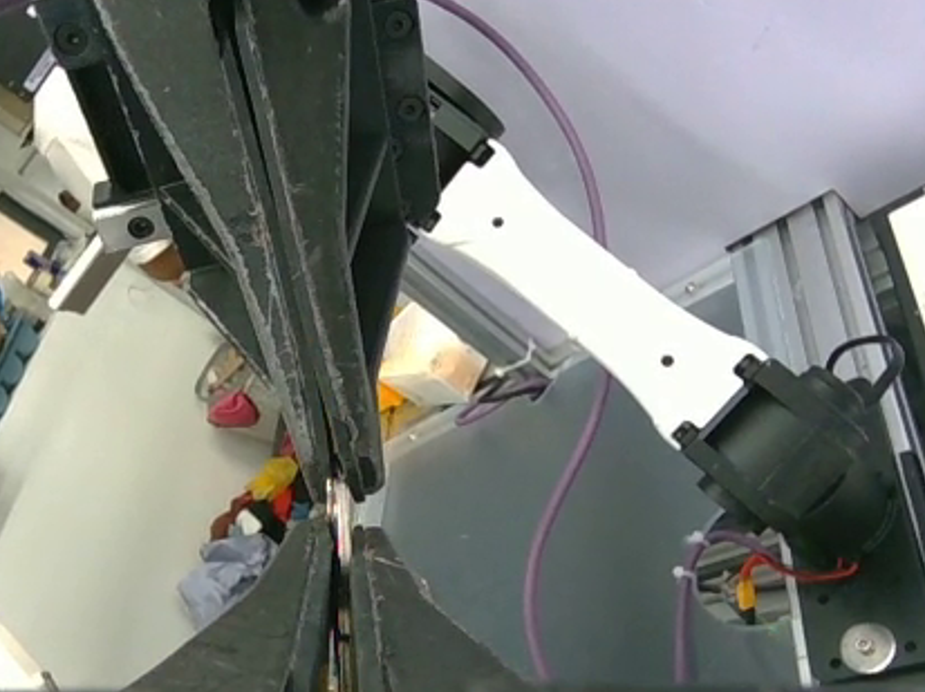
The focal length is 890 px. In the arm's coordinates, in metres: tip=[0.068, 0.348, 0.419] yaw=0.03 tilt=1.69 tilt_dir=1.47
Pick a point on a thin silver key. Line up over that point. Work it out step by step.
Thin silver key: pixel (346, 505)
Going straight down, the gripper lands: below the image
Error right in the image ≈ 0.008 m
Error up in the image ≈ -0.001 m
Image right, in the arm's axes = (cos(yaw), sin(yaw)) = (cos(0.03), sin(0.03)) = (1.000, 0.030)
Image up, in the arm's axes = (-sin(yaw), cos(yaw)) = (-0.030, 1.000)
Move = error right · image right + error up · image up = 0.008 · (1.000, 0.030) + (-0.001) · (-0.030, 1.000) = (0.008, -0.001) m
New position = tip + move = (0.068, 0.348) + (0.008, -0.001) = (0.076, 0.347) m
Distance to move = √(0.008² + (-0.001)²) = 0.008 m
Lined up before moving (within 0.02 m)? 0.008 < 0.02, so yes
